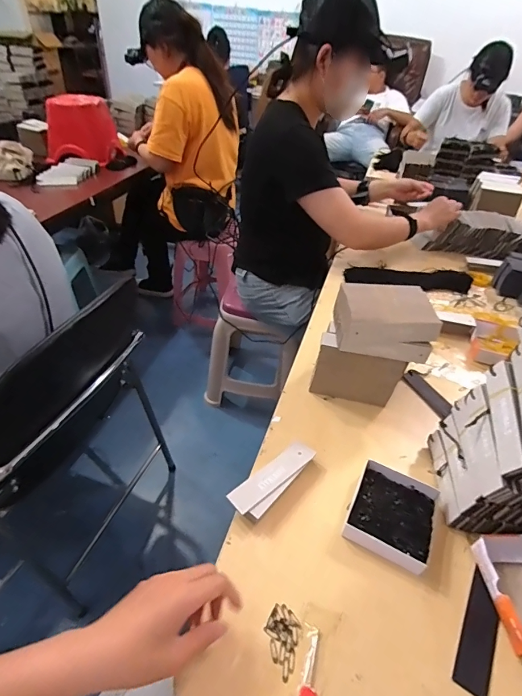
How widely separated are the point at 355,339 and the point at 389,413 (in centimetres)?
15.9

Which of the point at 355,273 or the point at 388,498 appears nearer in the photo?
the point at 388,498

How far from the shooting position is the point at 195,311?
1913 mm

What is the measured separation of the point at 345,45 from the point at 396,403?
2.557 feet

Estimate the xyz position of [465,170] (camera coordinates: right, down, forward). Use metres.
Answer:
(0.786, -0.679, 1.493)

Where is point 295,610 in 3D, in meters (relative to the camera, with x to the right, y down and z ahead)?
(0.037, 0.275, 0.407)

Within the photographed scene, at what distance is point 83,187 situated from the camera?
55.08 inches

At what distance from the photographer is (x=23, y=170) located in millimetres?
1394

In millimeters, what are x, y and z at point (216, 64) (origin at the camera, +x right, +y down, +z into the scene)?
(-154, -978, 1343)

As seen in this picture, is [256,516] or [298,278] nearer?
[256,516]

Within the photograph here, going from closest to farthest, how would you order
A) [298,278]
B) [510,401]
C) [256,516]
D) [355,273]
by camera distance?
[510,401]
[256,516]
[355,273]
[298,278]

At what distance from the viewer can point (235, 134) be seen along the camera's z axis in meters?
1.467

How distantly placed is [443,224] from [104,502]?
1.295 metres

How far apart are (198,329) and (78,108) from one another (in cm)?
94.0

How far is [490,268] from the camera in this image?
0.996m

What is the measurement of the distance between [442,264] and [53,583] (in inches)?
55.07

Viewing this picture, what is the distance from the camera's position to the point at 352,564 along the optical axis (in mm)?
443

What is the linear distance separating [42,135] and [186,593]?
1723 millimetres

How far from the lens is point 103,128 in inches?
58.64

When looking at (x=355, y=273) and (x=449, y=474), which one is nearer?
(x=449, y=474)

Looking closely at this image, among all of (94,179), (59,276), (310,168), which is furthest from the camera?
(94,179)

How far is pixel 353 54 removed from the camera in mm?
856

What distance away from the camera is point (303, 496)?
0.506 m
